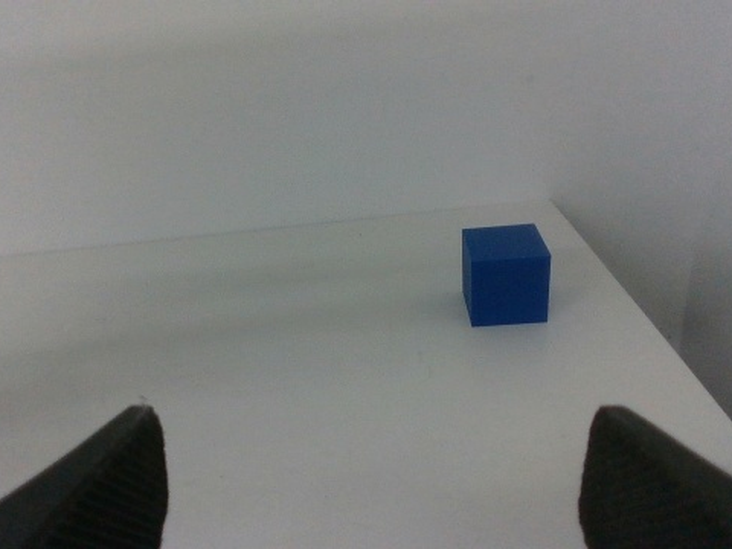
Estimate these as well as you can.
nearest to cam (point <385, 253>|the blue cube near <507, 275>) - The blue cube near <507, 275>.
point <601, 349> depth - 17.4 inches.
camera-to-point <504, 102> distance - 23.9 inches.
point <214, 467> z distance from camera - 14.5 inches.
